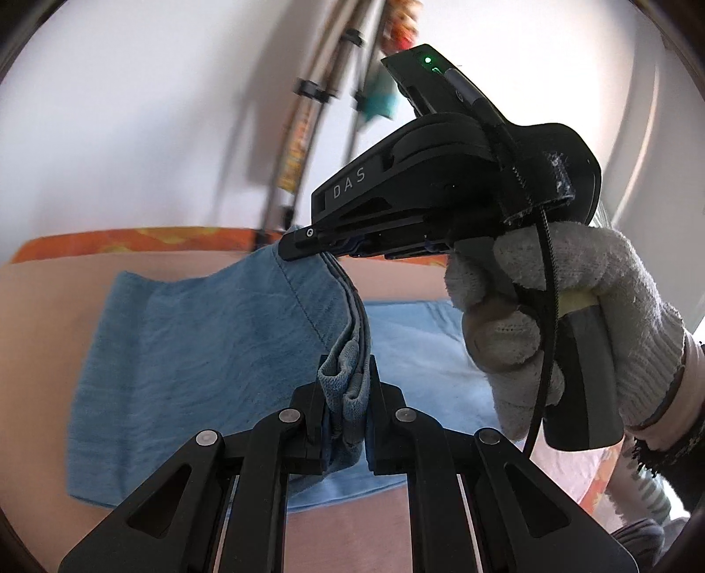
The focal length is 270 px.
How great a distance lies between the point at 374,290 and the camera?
0.395m

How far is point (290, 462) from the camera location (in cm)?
6.2

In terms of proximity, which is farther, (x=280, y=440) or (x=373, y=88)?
(x=373, y=88)

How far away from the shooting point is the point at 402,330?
0.334 m

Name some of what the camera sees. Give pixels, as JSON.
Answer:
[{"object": "peach-coloured sheet", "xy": [57, 291]}, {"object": "white knitted glove", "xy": [508, 339]}]

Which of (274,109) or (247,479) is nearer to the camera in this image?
(247,479)

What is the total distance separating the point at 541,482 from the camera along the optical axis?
0.041m

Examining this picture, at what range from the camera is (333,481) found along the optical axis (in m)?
0.177

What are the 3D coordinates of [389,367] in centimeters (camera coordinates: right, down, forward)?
(4.4, 7.8, 28.1)

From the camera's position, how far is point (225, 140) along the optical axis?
33.2cm

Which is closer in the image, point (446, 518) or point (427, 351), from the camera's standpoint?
point (446, 518)

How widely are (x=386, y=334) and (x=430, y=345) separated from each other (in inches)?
2.40

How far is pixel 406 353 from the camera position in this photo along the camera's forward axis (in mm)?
305

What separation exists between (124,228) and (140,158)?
0.421 ft

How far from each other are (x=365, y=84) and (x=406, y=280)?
12.16 inches

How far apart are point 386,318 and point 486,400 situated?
6.43 inches

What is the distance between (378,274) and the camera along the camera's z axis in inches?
17.12

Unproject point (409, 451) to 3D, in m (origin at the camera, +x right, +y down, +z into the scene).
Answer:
(0.017, 0.042, 0.063)
